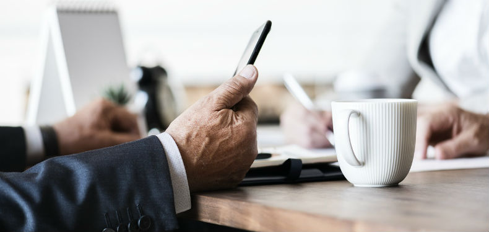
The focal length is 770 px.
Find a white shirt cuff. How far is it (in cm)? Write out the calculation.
Pixel: (176, 173)
Opposite edges: (166, 133), (186, 210)
Apparent span = √((186 − 166)² + (210 − 133)²) = 80 px
Actual span ≈ 8.3 cm
Depth = focal length × actual span ÷ apparent span = 770 × 8.3 ÷ 80 = 79.9 cm
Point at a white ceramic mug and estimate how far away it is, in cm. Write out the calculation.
Pixel: (375, 139)
Opposite edges: (374, 186), (376, 99)
Apparent span = √((376 − 374)² + (186 − 99)²) = 87 px
Actual span ≈ 8.8 cm
Depth = focal length × actual span ÷ apparent span = 770 × 8.8 ÷ 87 = 77.9 cm
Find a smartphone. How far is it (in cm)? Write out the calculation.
Pixel: (254, 46)
Opposite edges: (233, 75), (269, 20)
Apparent span = √((269 − 233)² + (75 − 20)²) = 66 px
Actual span ≈ 7.1 cm
Depth = focal length × actual span ÷ apparent span = 770 × 7.1 ÷ 66 = 82.8 cm
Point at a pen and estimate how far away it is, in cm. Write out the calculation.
Pixel: (303, 99)
Opposite edges: (285, 74), (333, 145)
Apparent span = √((333 − 285)² + (145 − 74)²) = 86 px
Actual span ≈ 14.4 cm
Depth = focal length × actual span ÷ apparent span = 770 × 14.4 ÷ 86 = 128.9 cm
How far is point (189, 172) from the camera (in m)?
0.807
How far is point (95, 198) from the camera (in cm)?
77.9
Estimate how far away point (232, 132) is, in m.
0.818
